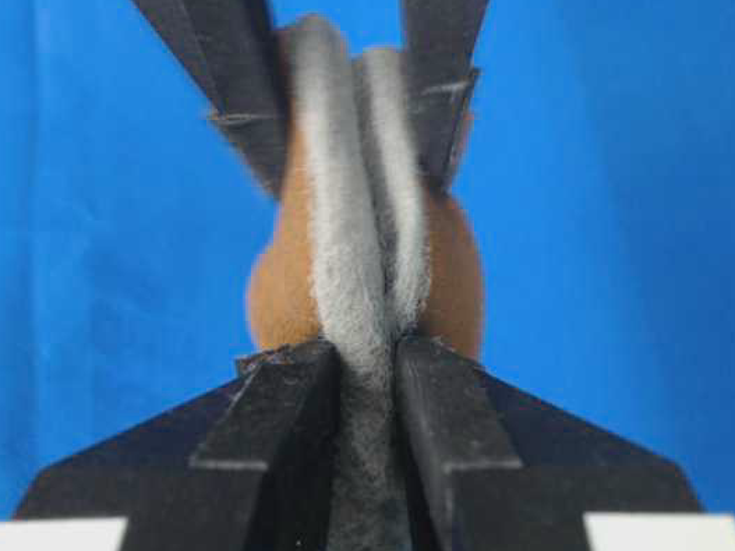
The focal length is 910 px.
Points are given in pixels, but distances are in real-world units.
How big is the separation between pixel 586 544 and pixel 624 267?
0.862 feet

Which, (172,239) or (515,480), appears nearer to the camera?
(515,480)

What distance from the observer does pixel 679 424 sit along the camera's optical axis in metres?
0.296

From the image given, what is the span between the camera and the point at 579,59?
358mm

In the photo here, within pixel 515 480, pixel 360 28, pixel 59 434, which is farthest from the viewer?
pixel 360 28

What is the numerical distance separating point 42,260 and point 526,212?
0.582 ft

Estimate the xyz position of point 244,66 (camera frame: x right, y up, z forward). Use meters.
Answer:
(-0.018, 0.031, 0.137)

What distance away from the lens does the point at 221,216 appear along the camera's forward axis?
33.7cm

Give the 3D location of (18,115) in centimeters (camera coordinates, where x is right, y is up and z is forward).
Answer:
(-13.7, 6.3, 36.0)

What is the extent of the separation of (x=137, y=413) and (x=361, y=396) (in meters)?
0.175

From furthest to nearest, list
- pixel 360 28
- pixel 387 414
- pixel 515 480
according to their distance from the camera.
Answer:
pixel 360 28
pixel 387 414
pixel 515 480

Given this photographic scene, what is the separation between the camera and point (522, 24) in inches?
14.40

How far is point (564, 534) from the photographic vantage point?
0.070 m

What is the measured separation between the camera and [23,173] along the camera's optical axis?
1.144 ft

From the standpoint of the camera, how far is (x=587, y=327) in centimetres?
31.2

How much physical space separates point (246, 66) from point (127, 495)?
0.079 metres

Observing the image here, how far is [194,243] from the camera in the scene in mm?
333

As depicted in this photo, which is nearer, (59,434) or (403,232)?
(403,232)

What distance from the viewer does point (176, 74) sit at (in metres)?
0.364

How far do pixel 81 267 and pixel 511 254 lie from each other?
0.510 feet

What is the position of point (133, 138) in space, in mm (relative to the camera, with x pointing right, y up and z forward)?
(-90, 53, 353)

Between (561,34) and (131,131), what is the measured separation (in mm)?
173

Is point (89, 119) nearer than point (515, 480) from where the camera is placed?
No
